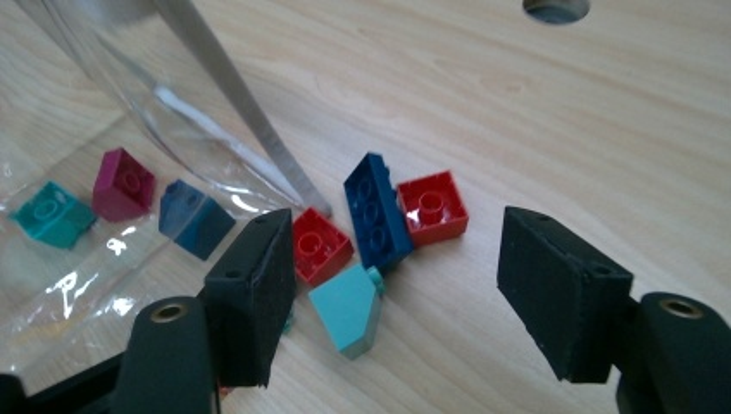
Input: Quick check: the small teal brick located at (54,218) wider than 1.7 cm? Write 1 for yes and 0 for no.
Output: 1
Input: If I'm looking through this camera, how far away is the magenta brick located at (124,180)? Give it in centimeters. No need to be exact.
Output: around 23 cm
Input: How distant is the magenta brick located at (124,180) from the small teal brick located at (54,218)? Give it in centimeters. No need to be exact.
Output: around 5 cm
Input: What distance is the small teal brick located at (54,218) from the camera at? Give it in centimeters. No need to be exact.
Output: around 23 cm
